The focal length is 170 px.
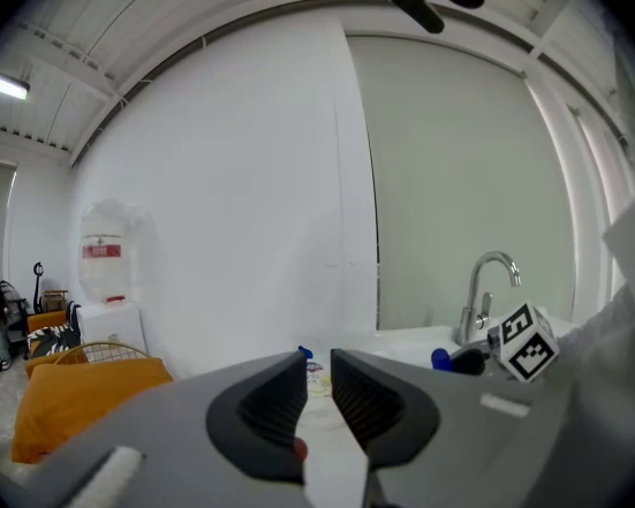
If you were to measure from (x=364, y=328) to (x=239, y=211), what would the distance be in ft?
1.723

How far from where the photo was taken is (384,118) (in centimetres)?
63.2

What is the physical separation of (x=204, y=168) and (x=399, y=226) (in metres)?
0.763

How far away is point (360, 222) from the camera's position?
0.471m

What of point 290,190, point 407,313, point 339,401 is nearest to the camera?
point 339,401

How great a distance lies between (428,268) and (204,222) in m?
0.822

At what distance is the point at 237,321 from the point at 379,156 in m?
0.796

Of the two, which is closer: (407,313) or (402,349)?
(402,349)

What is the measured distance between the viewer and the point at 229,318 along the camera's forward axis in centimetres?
50.8

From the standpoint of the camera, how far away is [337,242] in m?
0.476

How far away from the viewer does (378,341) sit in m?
0.419

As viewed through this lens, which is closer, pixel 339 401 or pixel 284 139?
pixel 339 401

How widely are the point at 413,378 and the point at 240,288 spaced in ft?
1.754

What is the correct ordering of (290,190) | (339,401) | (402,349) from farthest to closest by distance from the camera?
(290,190) > (402,349) > (339,401)

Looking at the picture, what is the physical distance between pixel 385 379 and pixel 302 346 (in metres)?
0.416

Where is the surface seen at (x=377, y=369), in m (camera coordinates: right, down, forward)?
(0.030, 0.056, 0.072)

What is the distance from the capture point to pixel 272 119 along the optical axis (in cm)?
53.8

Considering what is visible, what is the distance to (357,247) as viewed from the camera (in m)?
0.467

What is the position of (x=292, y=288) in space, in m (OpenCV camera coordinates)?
(-0.072, 0.099, 0.484)

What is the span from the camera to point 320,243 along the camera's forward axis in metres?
0.481

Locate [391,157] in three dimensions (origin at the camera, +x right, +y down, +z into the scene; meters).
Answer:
(0.290, -0.386, 0.618)

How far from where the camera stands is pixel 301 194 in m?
0.500

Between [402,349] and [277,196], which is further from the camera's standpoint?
[277,196]
